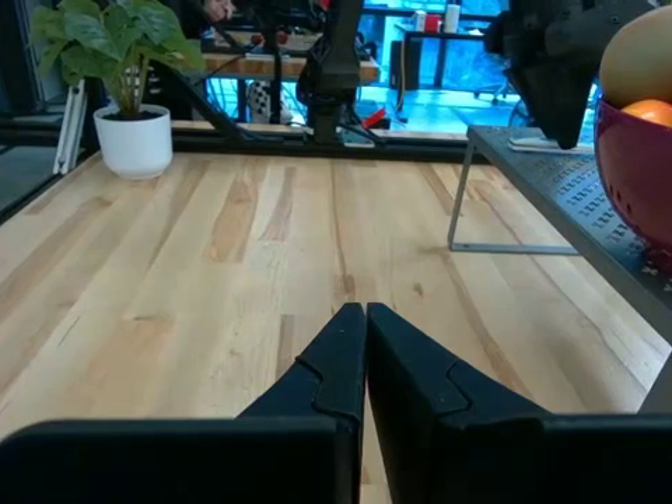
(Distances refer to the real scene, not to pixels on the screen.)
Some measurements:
distance from the point at column 67, row 105 to the point at column 643, row 349 is roughly 742 mm
From the camera's viewpoint, the closer of the point at column 469, row 185 and the point at column 139, row 125 is the point at column 139, row 125.
Looking through the camera, the point at column 181, row 156 is about 720 mm away.
The distance between the camera and the point at column 67, row 105 comes out to 634 mm.
The distance separating the point at column 489, row 350 and the point at column 552, row 269 is roughly 167 mm.
The photo places the point at column 552, row 269 at a depth of 482 mm.
